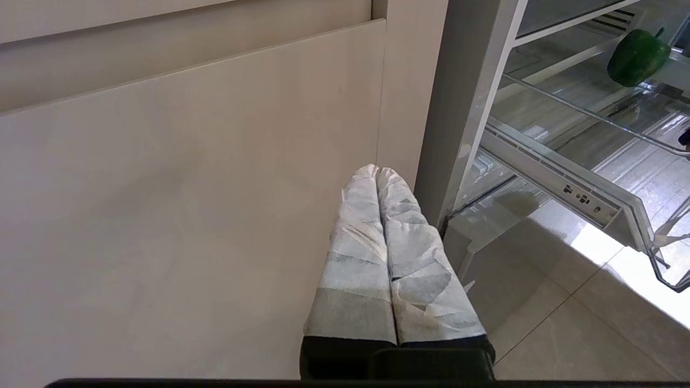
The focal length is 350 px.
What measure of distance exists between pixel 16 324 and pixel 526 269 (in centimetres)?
81.5

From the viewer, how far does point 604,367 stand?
97.2 cm

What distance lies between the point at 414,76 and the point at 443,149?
13.7 centimetres

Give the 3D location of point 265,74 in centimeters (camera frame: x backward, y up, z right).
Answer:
(-20.6, 7.4, -4.8)

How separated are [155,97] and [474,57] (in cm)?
27.2

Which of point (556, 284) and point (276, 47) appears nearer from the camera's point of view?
point (276, 47)

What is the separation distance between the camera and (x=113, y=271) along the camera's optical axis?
0.728 feet

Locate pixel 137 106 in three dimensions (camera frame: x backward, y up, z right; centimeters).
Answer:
(-17.5, 4.7, -10.5)

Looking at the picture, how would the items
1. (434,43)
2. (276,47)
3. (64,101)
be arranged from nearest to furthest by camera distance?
1. (64,101)
2. (276,47)
3. (434,43)

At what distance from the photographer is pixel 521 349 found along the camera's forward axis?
40.17 inches

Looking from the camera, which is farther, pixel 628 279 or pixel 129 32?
pixel 628 279

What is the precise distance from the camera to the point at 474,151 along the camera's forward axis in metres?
0.422

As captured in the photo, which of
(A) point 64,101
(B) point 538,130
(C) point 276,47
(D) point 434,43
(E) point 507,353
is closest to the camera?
(A) point 64,101

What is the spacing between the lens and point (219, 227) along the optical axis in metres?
0.255

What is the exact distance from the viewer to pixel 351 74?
24.5cm

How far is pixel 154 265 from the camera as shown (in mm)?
239

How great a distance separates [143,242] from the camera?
223 millimetres

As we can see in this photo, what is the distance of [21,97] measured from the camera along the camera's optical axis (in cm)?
15.1

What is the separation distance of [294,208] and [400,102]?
0.126m

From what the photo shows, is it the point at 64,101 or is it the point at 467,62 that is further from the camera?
the point at 467,62

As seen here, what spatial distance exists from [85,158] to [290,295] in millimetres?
247

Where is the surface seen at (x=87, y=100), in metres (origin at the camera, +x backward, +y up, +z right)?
(-0.161, 0.046, -0.120)

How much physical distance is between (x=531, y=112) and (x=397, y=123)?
31.2cm
